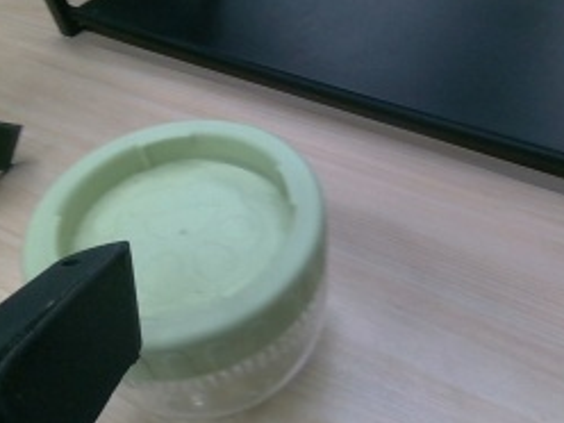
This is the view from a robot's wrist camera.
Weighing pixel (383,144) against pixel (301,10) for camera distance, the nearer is pixel (383,144).
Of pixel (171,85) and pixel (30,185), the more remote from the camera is pixel (171,85).
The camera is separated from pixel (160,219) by 14.3 centimetres.
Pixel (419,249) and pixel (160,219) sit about 11.4 centimetres from each other.
